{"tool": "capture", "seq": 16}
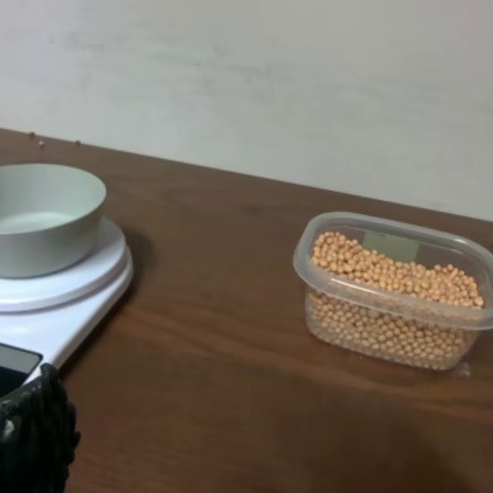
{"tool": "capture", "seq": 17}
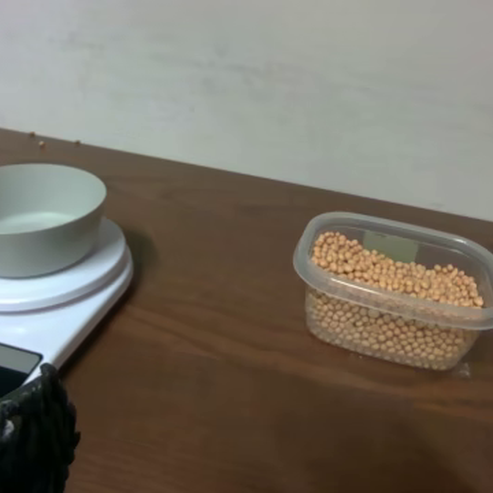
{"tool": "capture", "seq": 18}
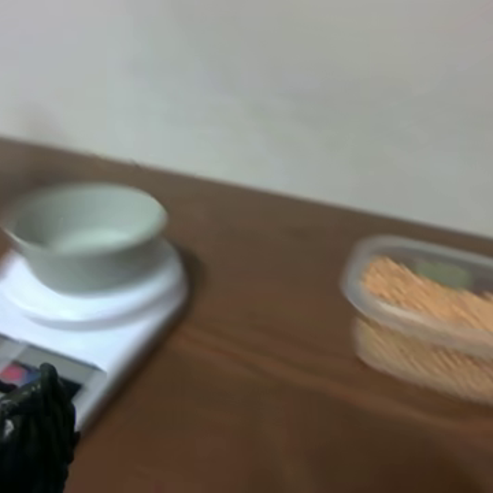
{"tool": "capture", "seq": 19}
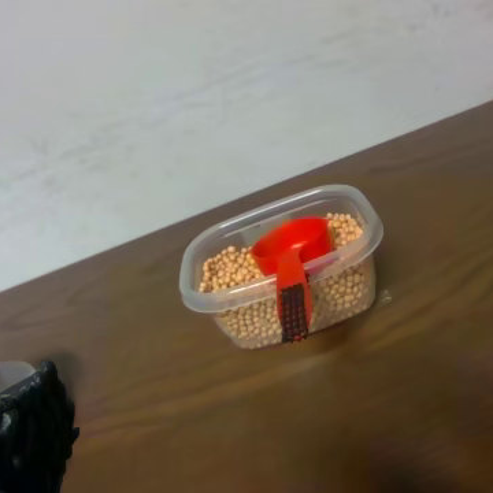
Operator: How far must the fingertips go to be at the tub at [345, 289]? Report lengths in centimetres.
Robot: 23.8
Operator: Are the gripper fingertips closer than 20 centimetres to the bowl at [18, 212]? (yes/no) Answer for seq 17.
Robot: No.
